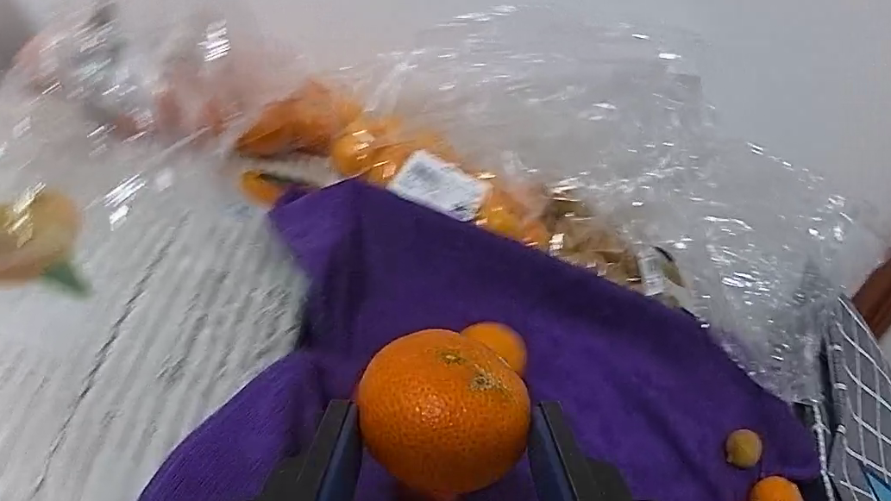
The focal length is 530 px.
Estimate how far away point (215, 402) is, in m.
0.184
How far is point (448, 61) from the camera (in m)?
0.367
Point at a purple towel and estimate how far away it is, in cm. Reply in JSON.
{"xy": [651, 395], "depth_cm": 30.6}
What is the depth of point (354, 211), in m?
0.262
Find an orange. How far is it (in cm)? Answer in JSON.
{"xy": [441, 406], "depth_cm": 10.4}
